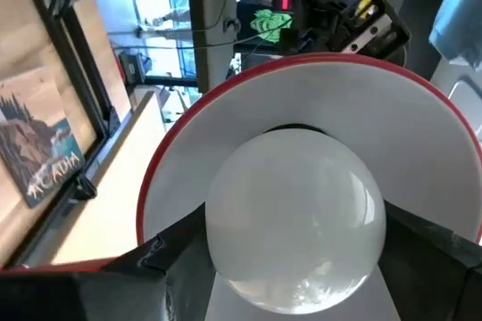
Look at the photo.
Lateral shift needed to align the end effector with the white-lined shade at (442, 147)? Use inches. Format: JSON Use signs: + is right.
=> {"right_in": 2.2}
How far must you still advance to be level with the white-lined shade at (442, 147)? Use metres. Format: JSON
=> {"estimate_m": 0.011}
